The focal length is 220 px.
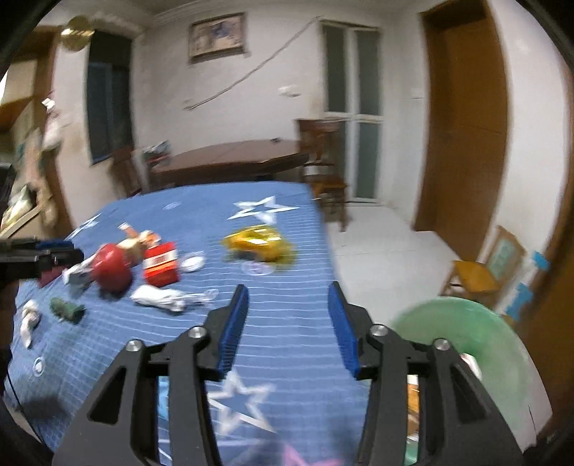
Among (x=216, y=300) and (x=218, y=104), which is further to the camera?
(x=218, y=104)

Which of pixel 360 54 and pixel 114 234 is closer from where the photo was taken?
pixel 114 234

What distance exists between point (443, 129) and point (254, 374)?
2022mm

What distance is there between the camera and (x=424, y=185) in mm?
1590

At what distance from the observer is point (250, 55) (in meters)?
1.570

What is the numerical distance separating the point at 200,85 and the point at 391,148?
6.789ft

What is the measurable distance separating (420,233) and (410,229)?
106 mm

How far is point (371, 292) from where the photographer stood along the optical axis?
1.186 m

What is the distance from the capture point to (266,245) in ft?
1.057

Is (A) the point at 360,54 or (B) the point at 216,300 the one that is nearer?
(B) the point at 216,300

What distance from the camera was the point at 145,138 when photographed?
1.870m

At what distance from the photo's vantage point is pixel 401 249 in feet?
5.084

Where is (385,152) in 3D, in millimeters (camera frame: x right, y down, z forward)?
(1008, -889, 2043)

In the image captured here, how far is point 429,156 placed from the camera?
57.65 inches

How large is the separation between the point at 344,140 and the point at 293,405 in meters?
2.302

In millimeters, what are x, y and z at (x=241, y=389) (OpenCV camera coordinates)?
(-43, 139, 163)

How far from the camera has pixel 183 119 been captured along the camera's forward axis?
186.9 centimetres
